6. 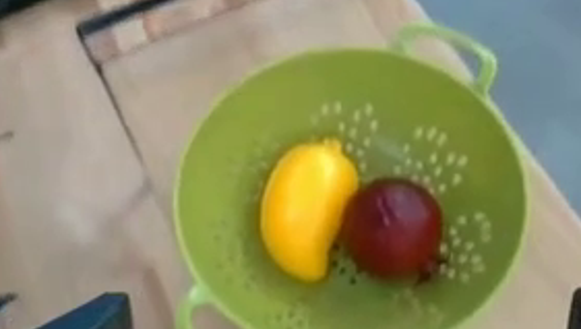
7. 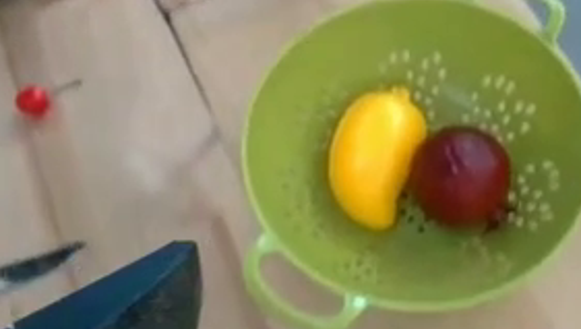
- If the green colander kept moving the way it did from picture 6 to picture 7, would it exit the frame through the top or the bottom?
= the top
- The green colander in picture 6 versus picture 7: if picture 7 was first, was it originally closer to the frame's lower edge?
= no
